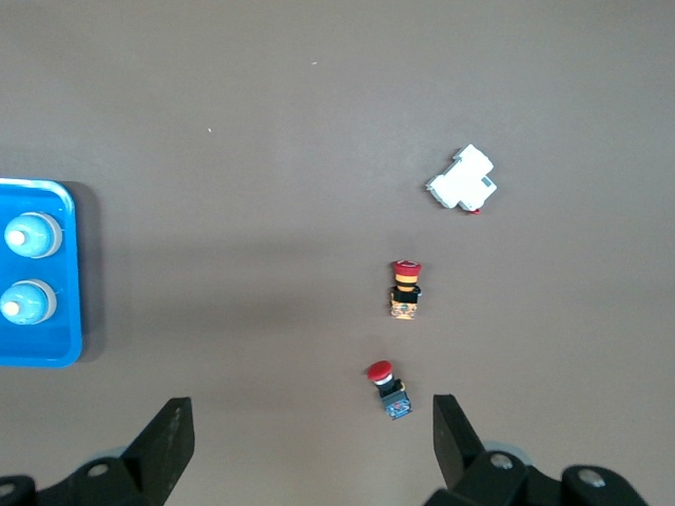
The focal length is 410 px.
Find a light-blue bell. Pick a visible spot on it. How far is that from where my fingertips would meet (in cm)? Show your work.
Where the fingertips would meet: at (313, 403), depth ≈ 16.4 cm
Light-blue bell: at (34, 236), depth ≈ 54.0 cm
Ahead = object depth - fingertip depth = 54.0 - 16.4 = 37.6 cm
Right of the fingertips ≈ -39.8 cm
Down from the fingertips ≈ -8.4 cm
Distance = √(ahead² + right² + down²) = √(37.6² + (-39.8)² + (-8.4)²) = 55.4 cm
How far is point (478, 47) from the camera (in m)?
0.53
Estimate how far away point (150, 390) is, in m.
0.61
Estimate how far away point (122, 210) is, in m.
0.57
